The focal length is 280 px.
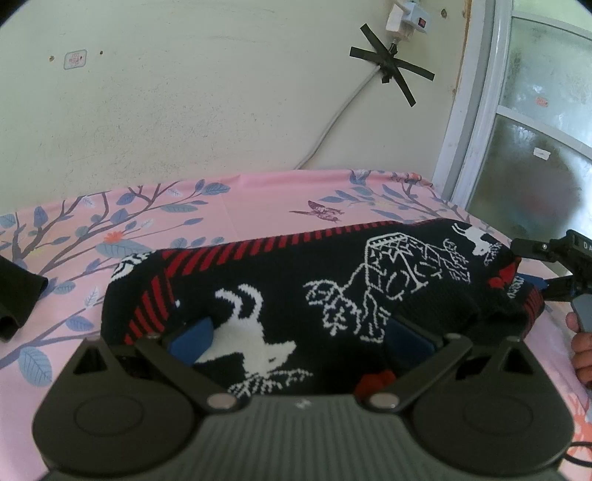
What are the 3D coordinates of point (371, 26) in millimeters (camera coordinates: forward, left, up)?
(357, -131, 412)

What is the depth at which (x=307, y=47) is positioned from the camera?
356 millimetres

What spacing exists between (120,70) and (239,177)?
0.264 metres

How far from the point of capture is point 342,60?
39.0 cm

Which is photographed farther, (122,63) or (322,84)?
(322,84)

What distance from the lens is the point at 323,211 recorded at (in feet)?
1.275

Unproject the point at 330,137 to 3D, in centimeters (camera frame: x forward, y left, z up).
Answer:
(47.3, -5.7, 21.4)

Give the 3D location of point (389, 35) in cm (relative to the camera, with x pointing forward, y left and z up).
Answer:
(37.5, -17.0, 41.4)

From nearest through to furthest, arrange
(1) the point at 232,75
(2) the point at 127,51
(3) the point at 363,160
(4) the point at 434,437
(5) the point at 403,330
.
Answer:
(4) the point at 434,437
(5) the point at 403,330
(2) the point at 127,51
(1) the point at 232,75
(3) the point at 363,160

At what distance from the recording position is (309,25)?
1.082 feet

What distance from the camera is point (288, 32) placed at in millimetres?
327

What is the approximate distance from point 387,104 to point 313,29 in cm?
22.3

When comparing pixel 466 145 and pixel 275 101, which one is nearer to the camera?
pixel 275 101

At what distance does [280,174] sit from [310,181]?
0.190 ft

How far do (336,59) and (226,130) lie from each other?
231 millimetres

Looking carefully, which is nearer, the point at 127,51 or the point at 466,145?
the point at 127,51

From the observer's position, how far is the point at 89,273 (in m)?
0.198

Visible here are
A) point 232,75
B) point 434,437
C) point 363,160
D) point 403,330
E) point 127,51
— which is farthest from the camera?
point 363,160

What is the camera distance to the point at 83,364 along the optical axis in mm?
63

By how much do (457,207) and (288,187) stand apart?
0.397 metres

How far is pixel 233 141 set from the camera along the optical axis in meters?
0.394

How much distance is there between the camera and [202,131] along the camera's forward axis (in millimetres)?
362

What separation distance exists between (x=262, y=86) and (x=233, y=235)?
0.246 meters
